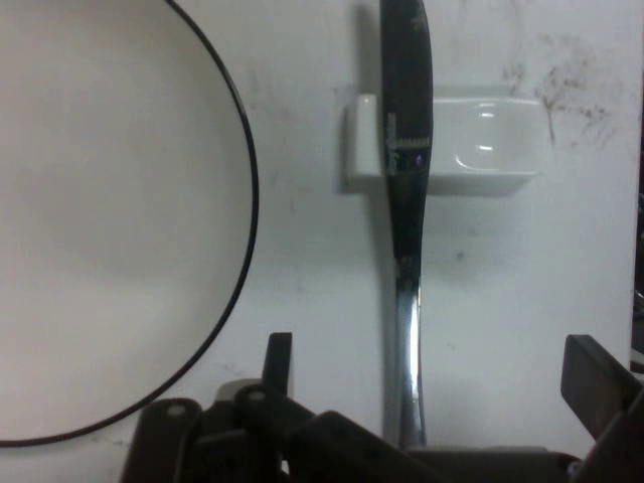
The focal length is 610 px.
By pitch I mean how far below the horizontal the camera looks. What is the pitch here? ~87°
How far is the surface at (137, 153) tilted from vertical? ~88°
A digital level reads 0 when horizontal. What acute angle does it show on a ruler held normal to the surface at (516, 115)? ~82°
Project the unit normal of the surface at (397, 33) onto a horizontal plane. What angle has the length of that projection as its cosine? ~69°
